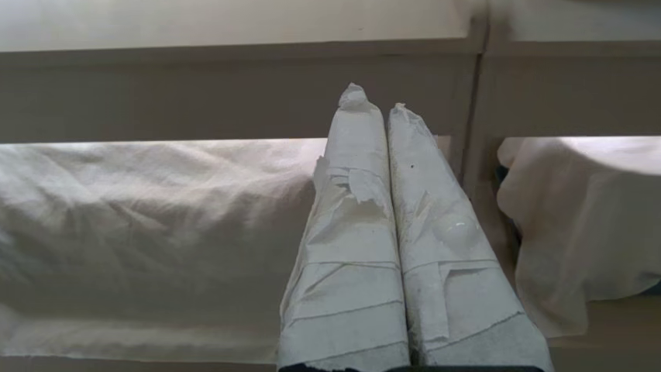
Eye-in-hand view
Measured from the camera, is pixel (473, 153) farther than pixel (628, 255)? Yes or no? no
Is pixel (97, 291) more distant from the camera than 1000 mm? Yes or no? no
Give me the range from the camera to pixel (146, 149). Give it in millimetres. 766 mm
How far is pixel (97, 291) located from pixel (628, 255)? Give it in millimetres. 786 mm
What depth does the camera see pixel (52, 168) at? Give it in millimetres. 777 mm
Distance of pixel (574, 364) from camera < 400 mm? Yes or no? no
